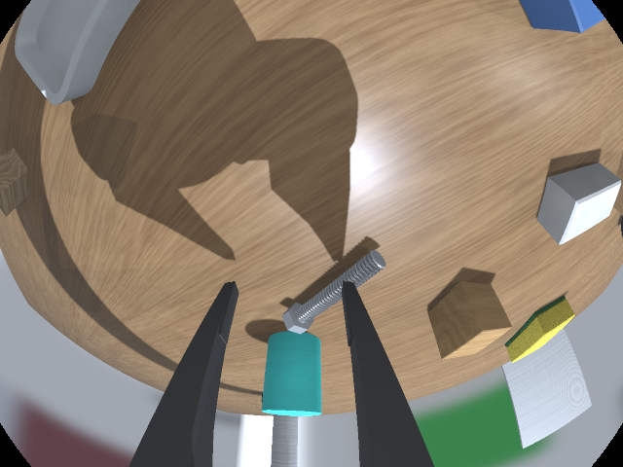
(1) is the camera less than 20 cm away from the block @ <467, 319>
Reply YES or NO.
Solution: YES.
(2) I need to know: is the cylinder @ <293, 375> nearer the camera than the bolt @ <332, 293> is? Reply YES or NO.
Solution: NO.
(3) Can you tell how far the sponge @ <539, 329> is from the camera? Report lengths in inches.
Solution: 6.5 in.
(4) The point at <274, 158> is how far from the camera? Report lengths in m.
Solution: 0.075 m.
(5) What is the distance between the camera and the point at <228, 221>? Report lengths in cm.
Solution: 9.2 cm.
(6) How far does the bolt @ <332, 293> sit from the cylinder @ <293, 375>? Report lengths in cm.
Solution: 7.1 cm.
